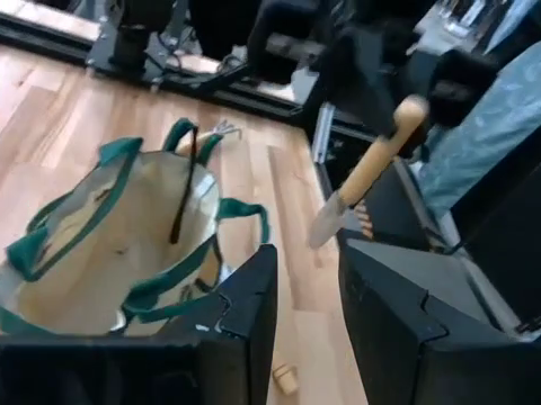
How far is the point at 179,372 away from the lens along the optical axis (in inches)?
1.38

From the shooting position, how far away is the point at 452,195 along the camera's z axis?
2.27m

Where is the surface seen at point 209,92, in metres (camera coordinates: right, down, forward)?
(-0.120, -0.215, 0.719)

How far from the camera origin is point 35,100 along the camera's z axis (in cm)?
55.2

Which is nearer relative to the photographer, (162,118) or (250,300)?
(250,300)

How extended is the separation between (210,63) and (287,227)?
18.23 inches

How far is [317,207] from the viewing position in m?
0.63

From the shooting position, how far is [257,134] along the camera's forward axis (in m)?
0.72

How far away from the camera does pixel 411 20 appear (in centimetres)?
27.3

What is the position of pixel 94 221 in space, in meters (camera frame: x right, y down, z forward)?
(-0.141, 0.015, 0.293)

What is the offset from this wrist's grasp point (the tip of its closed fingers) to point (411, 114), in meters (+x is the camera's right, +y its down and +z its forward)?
(0.076, -0.075, 0.116)

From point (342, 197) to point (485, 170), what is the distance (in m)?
2.14

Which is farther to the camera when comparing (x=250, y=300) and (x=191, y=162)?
(x=191, y=162)

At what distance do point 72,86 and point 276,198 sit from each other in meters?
0.39

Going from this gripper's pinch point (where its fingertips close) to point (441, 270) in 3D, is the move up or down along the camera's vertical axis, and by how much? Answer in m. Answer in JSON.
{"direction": "down", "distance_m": 0.367}

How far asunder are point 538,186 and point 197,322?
222.1cm

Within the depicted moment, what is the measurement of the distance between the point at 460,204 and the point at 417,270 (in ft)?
2.04

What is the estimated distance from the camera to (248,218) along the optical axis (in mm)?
549

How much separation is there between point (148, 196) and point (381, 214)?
2.02 m

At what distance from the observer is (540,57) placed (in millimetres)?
1699

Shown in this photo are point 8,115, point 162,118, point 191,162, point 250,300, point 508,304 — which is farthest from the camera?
point 508,304

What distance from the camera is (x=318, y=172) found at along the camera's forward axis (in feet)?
2.34

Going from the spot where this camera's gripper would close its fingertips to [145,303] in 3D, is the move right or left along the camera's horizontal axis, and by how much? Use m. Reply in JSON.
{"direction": "left", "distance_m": 0.097}

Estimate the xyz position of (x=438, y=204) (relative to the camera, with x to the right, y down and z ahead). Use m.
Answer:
(1.099, 0.011, 2.358)

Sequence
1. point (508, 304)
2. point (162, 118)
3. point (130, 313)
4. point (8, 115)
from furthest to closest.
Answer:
point (508, 304)
point (162, 118)
point (8, 115)
point (130, 313)

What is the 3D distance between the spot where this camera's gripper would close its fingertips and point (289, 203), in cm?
50.3

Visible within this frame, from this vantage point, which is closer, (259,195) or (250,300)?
(250,300)
